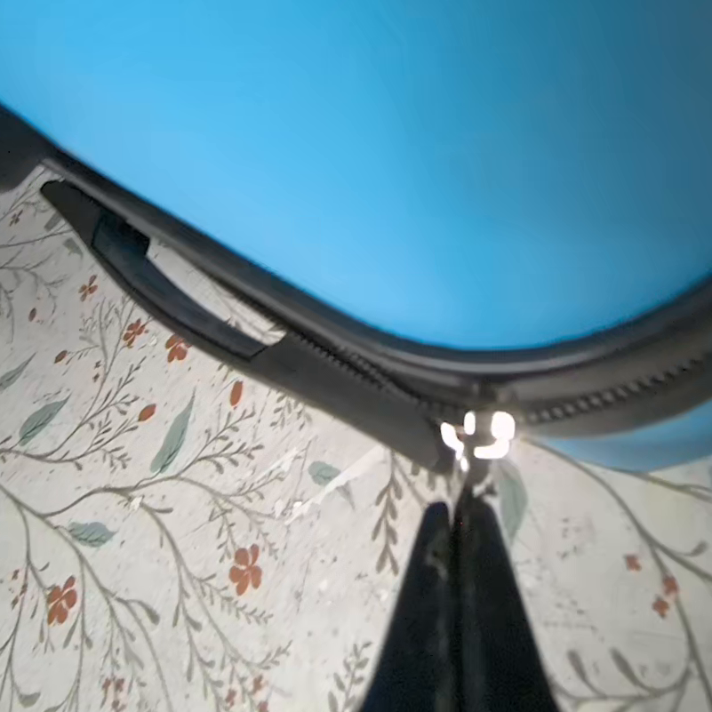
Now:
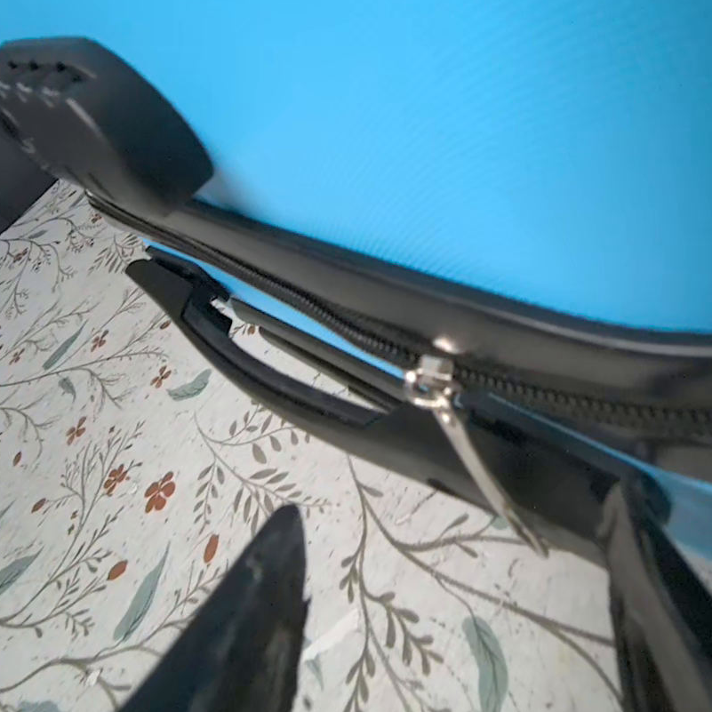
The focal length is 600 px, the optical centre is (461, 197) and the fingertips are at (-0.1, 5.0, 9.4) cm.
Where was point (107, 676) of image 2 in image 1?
[148, 502]
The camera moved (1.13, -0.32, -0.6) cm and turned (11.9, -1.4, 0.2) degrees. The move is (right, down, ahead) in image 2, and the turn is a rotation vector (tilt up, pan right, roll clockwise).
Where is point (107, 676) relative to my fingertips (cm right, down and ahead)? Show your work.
Match in image 1: (148, 502)
Lens distortion: small, but non-square pixels can throw off triangulation
Depth by eye ≈ 21.5 cm
Right of the camera ≈ -12.7 cm
Down from the camera ≈ 16.2 cm
Offset = (right, down, depth) − fingertips = (-12.7, 16.2, 21.5) − (-0.1, 5.0, 9.4) = (-12.6, 11.2, 12.1) cm
Between the fingers? no
